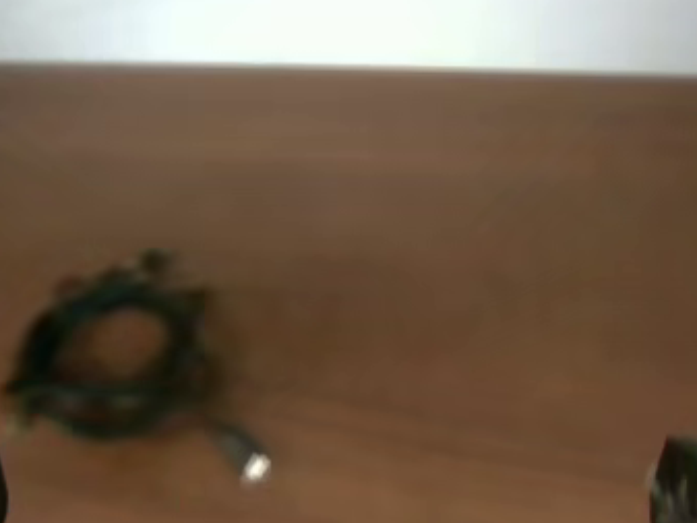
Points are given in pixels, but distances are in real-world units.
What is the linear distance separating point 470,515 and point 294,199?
30.3 cm

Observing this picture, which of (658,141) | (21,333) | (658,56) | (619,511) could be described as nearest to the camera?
(619,511)

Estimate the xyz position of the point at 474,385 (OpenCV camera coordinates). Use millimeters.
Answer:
(87, 85, 469)

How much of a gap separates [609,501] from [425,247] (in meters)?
0.23

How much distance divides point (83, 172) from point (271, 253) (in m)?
0.23

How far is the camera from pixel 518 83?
66.4cm

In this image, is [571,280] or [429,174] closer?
[571,280]

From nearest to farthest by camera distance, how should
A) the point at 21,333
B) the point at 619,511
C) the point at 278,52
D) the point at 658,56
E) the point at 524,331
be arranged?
the point at 619,511 < the point at 524,331 < the point at 21,333 < the point at 658,56 < the point at 278,52

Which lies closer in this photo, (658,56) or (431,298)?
(431,298)

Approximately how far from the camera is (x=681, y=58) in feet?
2.07

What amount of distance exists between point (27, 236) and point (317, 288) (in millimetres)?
283

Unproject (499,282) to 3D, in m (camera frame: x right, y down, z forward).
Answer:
(0.116, 0.015, 0.520)

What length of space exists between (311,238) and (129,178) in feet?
0.67

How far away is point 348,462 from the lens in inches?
17.53

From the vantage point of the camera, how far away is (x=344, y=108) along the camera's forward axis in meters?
0.67

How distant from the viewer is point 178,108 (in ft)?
2.30

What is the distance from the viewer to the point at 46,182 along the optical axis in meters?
0.65

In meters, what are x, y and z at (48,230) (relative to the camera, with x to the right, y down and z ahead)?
(-0.276, -0.029, 0.609)

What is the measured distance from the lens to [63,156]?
67.3 centimetres

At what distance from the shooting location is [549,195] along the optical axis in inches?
22.43

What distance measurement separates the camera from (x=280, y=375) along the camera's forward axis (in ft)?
1.61

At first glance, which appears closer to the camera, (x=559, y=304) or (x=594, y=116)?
(x=559, y=304)

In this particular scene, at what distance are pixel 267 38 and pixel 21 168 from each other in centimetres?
28.8
